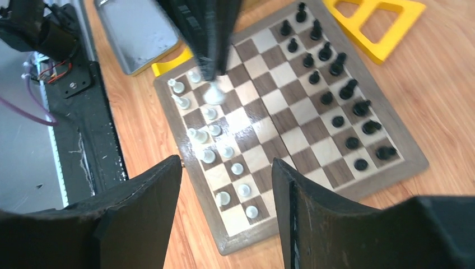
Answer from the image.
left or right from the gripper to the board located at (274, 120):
right
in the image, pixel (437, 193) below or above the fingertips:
below
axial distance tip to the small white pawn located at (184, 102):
7.1 inches
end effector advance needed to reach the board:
5.8 inches
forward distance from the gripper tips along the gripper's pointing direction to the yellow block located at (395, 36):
9.1 inches
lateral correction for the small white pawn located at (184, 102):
left
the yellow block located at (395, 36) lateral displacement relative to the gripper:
right by 8.9 inches
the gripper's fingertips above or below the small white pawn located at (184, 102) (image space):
below
